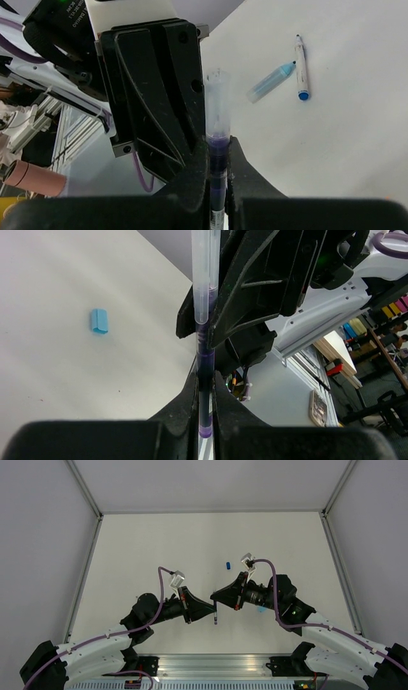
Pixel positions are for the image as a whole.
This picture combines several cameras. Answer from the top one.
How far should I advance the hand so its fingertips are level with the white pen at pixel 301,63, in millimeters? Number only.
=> 271
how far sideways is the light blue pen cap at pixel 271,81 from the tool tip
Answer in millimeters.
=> right by 85
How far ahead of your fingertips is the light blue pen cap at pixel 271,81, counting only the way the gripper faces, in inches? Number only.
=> 10.4
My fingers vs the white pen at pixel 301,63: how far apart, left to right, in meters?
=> right by 0.130
